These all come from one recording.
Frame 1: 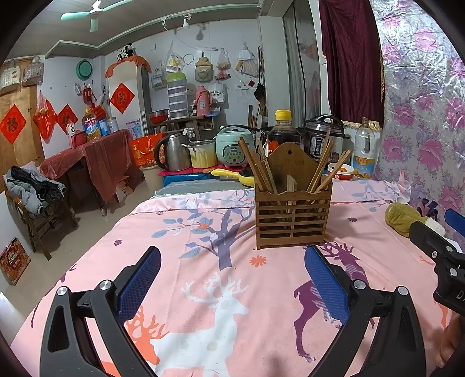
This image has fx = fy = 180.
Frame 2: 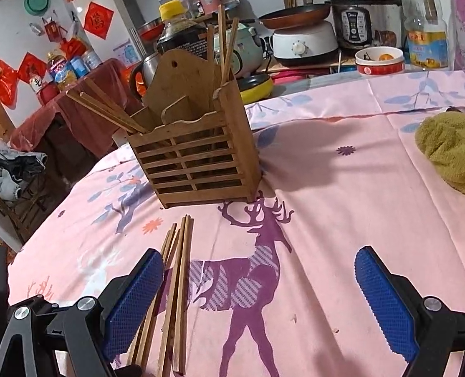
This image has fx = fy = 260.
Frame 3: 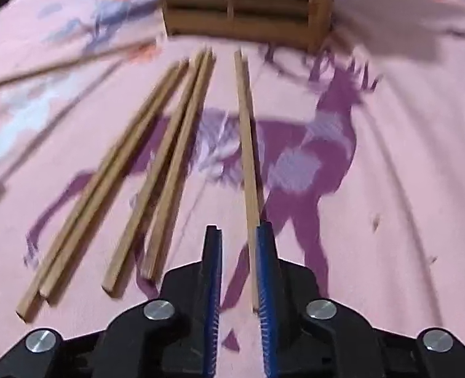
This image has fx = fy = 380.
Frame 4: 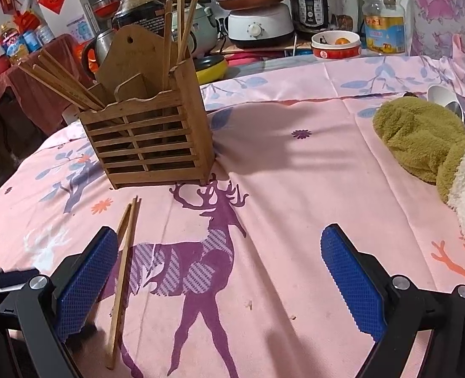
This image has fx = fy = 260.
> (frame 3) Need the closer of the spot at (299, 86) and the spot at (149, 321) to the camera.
spot at (149, 321)
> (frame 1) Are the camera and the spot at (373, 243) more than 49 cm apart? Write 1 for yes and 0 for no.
0
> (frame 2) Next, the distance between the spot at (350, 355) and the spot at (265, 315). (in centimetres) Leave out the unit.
7.4
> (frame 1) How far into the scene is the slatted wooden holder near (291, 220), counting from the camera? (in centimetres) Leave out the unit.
31.8
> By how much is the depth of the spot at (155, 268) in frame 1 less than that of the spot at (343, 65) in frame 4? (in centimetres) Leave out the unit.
34.6
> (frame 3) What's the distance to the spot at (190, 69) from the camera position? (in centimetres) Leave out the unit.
27.6
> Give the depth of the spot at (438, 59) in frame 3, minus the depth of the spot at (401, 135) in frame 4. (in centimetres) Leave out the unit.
3.3
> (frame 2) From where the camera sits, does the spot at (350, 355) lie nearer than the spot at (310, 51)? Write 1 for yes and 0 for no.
1
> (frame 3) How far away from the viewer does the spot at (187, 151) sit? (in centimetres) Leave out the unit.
21.7
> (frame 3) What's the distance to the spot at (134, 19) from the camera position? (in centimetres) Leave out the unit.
35.1
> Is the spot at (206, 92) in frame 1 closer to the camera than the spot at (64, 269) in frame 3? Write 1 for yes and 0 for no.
0
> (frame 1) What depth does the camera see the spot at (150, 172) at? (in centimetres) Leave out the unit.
182.4
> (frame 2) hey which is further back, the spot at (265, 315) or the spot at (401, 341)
spot at (265, 315)
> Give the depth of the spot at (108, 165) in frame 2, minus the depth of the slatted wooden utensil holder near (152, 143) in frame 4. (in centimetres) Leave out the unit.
34.0
